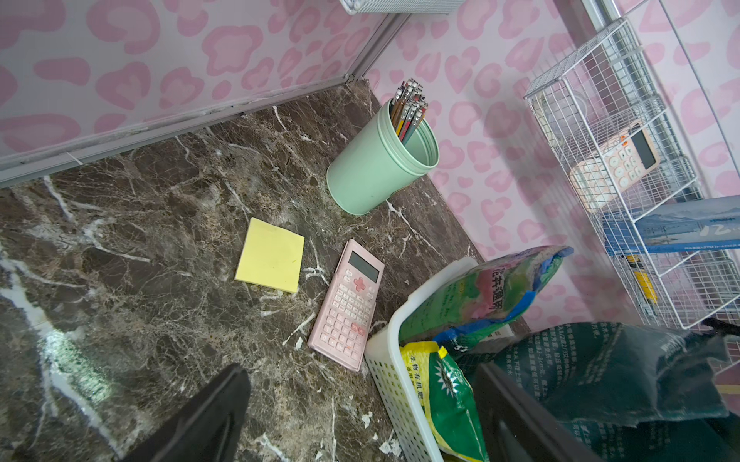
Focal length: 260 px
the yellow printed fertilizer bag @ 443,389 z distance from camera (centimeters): 27.4
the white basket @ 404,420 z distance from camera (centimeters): 31.4
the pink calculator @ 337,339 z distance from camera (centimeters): 33.8
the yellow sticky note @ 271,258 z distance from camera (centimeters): 32.8
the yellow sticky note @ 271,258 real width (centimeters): 7.4
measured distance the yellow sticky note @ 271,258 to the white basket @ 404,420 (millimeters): 248
